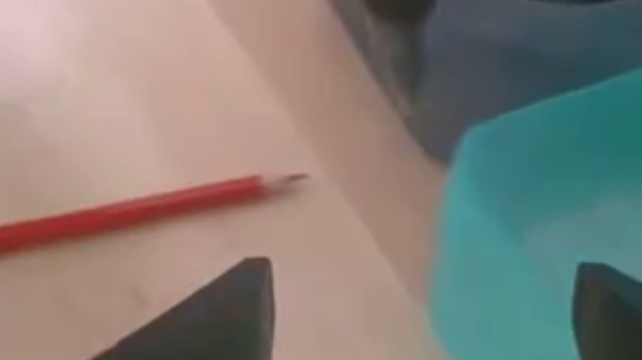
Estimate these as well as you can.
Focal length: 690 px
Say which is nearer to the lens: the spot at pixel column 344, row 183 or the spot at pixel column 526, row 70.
I'd say the spot at pixel column 526, row 70.
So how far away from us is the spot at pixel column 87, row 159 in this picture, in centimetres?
23.0 cm or so.
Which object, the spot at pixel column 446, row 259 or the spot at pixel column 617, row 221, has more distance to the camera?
Farther: the spot at pixel column 617, row 221
